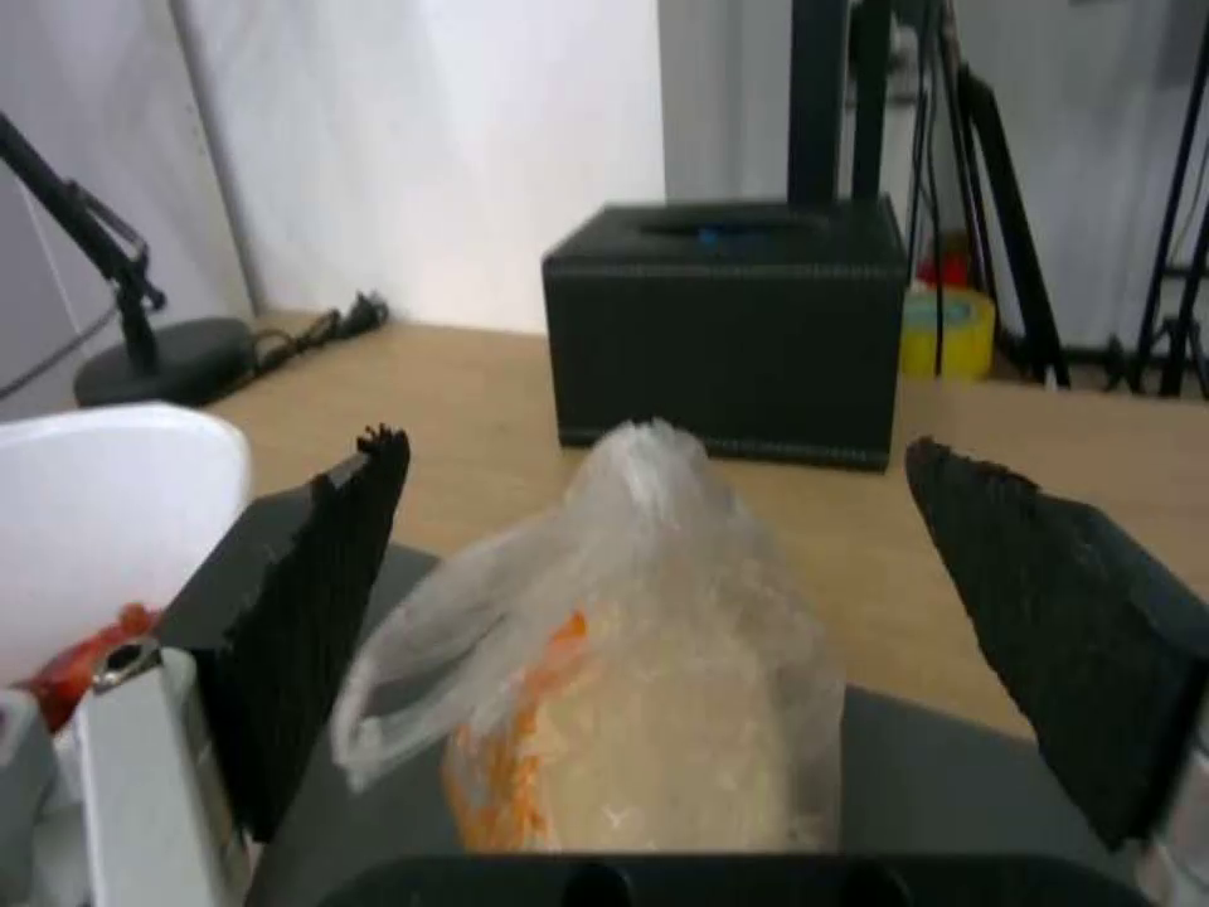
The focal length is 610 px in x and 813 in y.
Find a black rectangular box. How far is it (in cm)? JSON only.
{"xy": [737, 323], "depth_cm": 33.3}
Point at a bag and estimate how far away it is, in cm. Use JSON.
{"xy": [640, 690], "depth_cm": 12.5}
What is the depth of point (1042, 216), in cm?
216.9
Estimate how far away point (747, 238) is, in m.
0.344
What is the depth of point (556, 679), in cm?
12.8
